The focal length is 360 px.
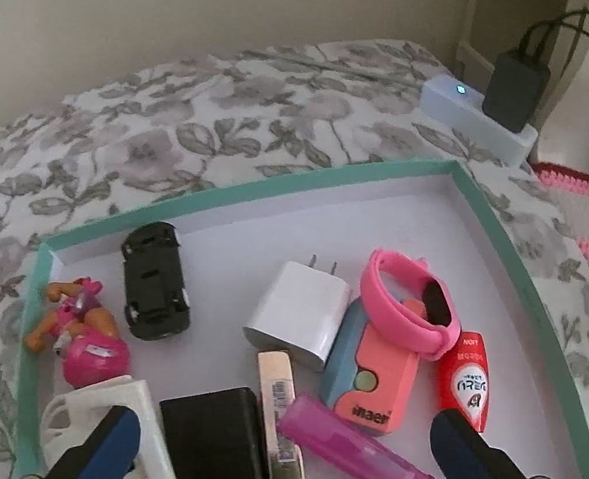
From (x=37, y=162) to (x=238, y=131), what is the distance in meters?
0.23

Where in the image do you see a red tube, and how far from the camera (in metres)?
[467,381], 0.149 metres

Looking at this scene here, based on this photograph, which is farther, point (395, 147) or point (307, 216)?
point (395, 147)

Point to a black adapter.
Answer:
(515, 89)

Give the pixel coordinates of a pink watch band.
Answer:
(409, 302)

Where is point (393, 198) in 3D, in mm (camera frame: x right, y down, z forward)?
(70, -31, 246)

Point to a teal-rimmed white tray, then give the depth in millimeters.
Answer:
(491, 223), 206 millimeters

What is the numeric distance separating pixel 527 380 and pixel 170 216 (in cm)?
24.3

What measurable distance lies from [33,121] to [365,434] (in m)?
0.53

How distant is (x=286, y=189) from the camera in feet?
0.75

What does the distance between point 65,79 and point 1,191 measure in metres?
0.22

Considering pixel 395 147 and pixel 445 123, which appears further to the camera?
pixel 445 123

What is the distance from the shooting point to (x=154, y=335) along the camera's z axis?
0.17 meters

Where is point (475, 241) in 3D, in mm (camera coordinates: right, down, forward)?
(124, -3, 223)

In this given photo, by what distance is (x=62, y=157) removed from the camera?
309 mm

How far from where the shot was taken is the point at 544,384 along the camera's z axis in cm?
15.6

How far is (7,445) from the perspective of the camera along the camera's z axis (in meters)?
0.14

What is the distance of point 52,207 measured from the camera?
0.867 ft

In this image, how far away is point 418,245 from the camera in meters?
0.22

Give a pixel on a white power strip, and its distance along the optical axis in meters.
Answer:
[460, 111], 0.295 meters

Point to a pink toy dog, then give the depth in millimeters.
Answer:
(86, 340), 148 millimeters

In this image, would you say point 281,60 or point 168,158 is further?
point 281,60

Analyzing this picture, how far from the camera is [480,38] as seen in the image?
0.44 meters
